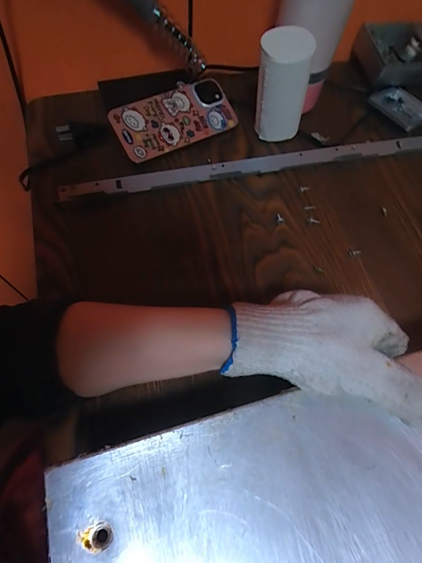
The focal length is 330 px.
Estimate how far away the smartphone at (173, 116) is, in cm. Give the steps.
Edges: (118, 139), (226, 97)
Real span across the line of sight ≈ 13.3 cm
Span in pixels = sqrt((226 - 118)^2 + (139 - 97)^2) = 116 px
Distance = focal length * real span / span in pixels = 330 * 13.3 / 116 = 37.8 cm
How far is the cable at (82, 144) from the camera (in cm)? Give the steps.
Edges: (19, 182), (109, 125)
Real span across the line of sight ≈ 12.1 cm
Span in pixels = sqrt((109 - 19)^2 + (182 - 125)^2) = 107 px
Distance = focal length * real span / span in pixels = 330 * 12.1 / 107 = 37.3 cm
